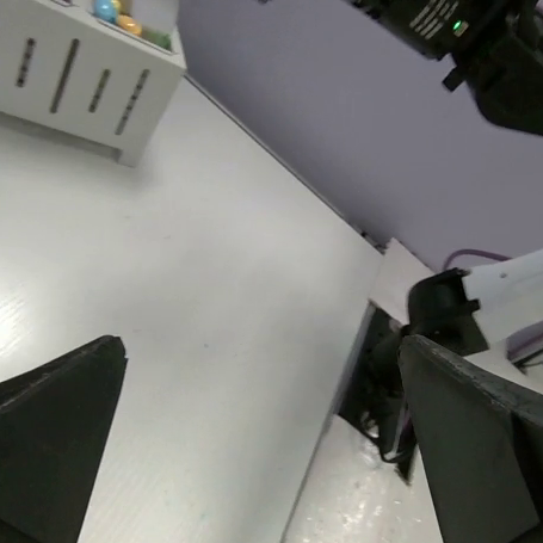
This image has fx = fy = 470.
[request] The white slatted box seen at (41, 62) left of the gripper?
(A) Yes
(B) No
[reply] (A) Yes
